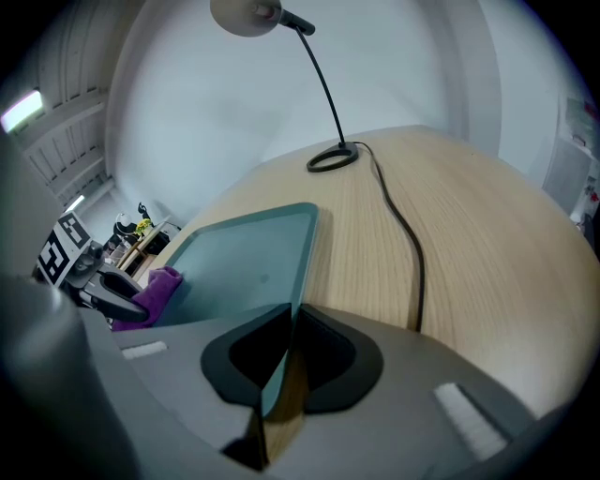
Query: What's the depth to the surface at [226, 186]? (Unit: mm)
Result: Measured from the camera, the surface at [226, 186] is 1105 millimeters away.
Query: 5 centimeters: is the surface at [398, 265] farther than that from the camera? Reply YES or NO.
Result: YES
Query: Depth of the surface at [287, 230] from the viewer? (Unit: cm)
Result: The z-distance from the camera to the surface at [287, 230] is 19.1 centimeters.
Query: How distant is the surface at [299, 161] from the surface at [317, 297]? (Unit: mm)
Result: As the crow flies, the surface at [317, 297] to the surface at [299, 161] is 491 millimeters.
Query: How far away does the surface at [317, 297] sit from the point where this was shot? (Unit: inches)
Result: The surface at [317, 297] lies at roughly 4.3 inches from the camera.
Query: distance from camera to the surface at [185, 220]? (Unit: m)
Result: The camera sees the surface at [185, 220] at a depth of 1.713 meters.
